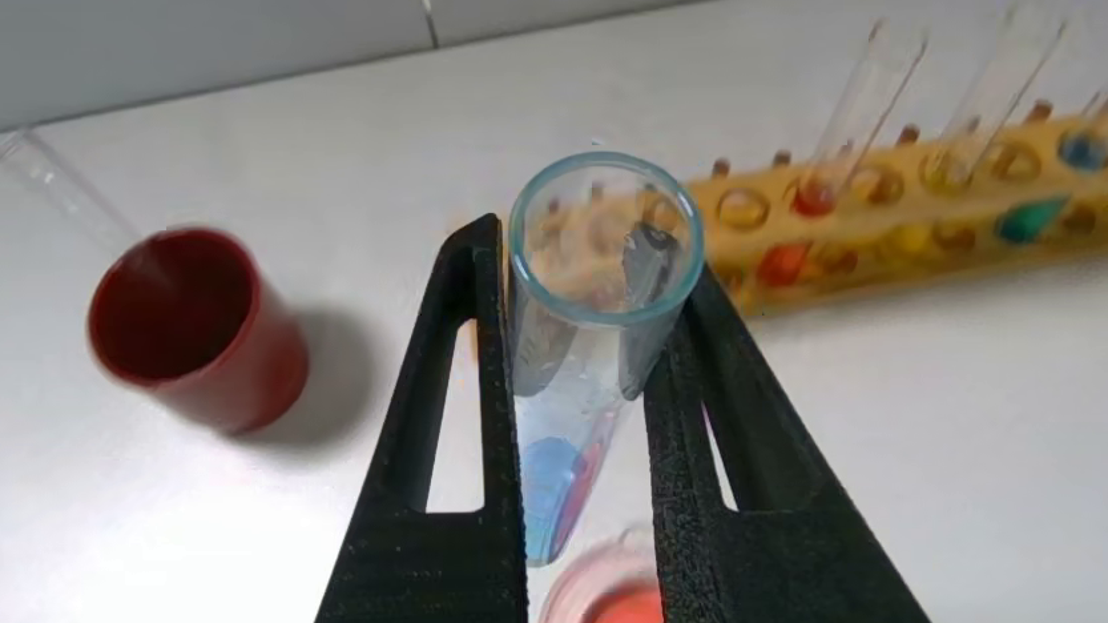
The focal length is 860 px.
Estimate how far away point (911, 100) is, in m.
0.500
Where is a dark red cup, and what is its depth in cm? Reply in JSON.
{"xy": [196, 338], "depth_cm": 46.1}
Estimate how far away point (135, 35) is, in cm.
52.0
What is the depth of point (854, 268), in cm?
43.9
